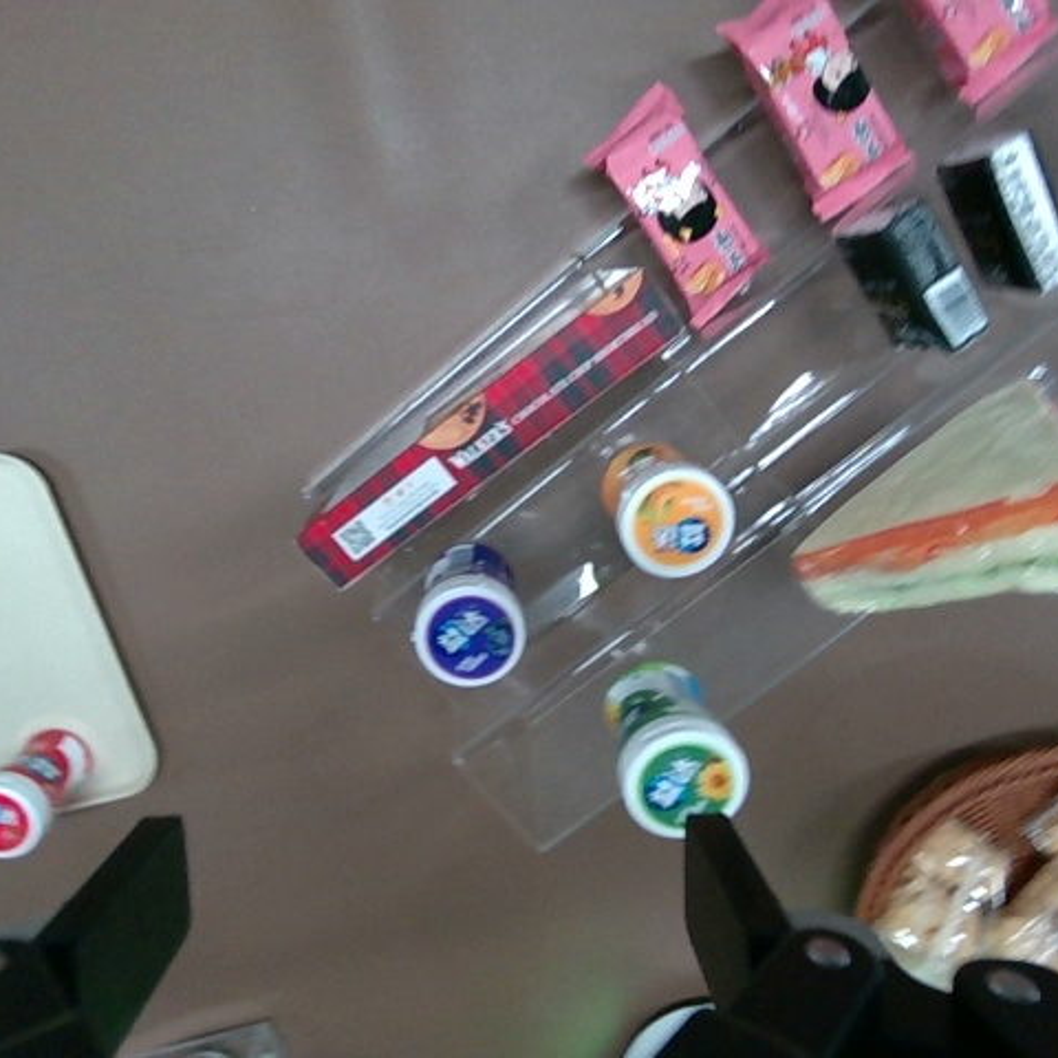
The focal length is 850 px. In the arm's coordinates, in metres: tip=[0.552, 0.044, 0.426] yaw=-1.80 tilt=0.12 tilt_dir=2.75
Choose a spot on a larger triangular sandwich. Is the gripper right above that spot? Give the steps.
Larger triangular sandwich: at (999, 505)
Going straight down, the gripper lands at: (496, 454)
Offset right in the picture: about 0.216 m
Offset up in the picture: about 0.008 m, ignoring height (the point only appears below the landing spot because of the viewpoint)
Picture right, in the arm's axes = (cos(yaw), sin(yaw)) = (cos(-1.80), sin(-1.80)) = (-0.227, -0.974)
Picture up, in the arm's axes = (-sin(yaw), cos(yaw)) = (0.974, -0.227)
Move = offset right * picture right + offset up * picture up = 0.216 * (-0.227, -0.974) + 0.008 * (0.974, -0.227) = (-0.041, -0.212) m
Target = tip + move = (0.552, 0.044) + (-0.041, -0.212) = (0.511, -0.168) m
Length of the move = sqrt((-0.041)^2 + (-0.212)^2) = 0.216 m
Lined up (within 0.02 m)? 0.216 >= 0.02, so no
